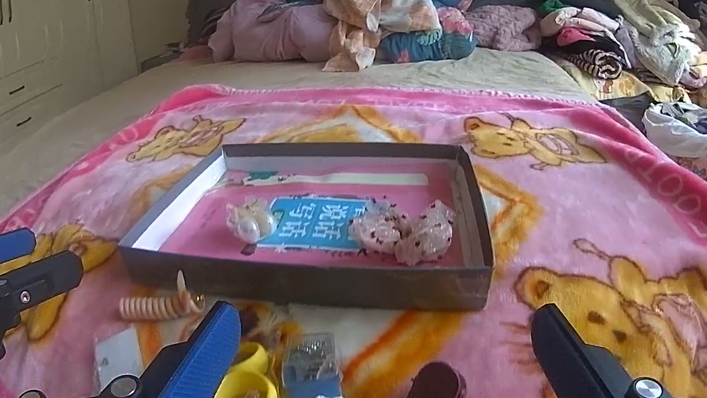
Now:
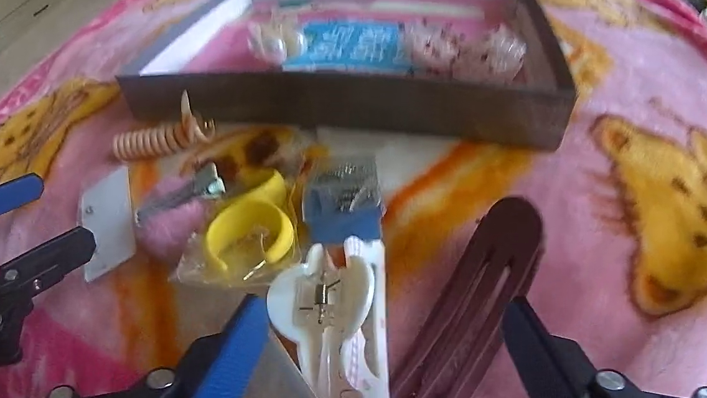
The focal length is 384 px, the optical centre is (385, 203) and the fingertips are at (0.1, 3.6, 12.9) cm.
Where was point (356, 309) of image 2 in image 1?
out of view
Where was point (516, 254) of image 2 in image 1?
out of view
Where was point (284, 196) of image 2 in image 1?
[267, 365]
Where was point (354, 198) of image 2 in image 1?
[319, 369]
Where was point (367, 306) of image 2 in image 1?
out of view
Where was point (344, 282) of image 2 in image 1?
out of view
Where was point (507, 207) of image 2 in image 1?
[432, 370]
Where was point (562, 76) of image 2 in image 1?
[485, 247]
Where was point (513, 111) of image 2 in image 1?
[443, 286]
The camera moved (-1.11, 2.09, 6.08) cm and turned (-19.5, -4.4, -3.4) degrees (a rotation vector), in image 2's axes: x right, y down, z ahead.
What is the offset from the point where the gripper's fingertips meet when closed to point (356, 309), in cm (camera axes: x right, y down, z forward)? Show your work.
Same point in image 1: out of view, so can't triangulate
Estimated depth ~ 11.7 cm
Right of the camera = (x - centre x) * depth / focal length = (356 - 385) * 11.7 / 384 = -0.9 cm
Down from the camera = (y - centre y) * depth / focal length = (309 - 203) * 11.7 / 384 = 3.2 cm
From the fingertips = (right, down, depth) - fingertips = (-0.9, 3.2, 11.7) - (0.1, 3.6, 12.9) = (-1.0, -0.4, -1.2) cm
Would closing now pinch that exact spot? yes
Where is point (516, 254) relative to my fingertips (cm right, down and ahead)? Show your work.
Same point in image 1: out of view, so can't triangulate
Estimated depth ~ 14.6 cm
Right of the camera ~ 5.2 cm
Down from the camera ~ 2.0 cm
From the fingertips = (right, down, depth) - fingertips = (5.2, 2.0, 14.6) - (0.1, 3.6, 12.9) = (5.1, -1.6, 1.7) cm
Would closing now pinch that exact spot? no
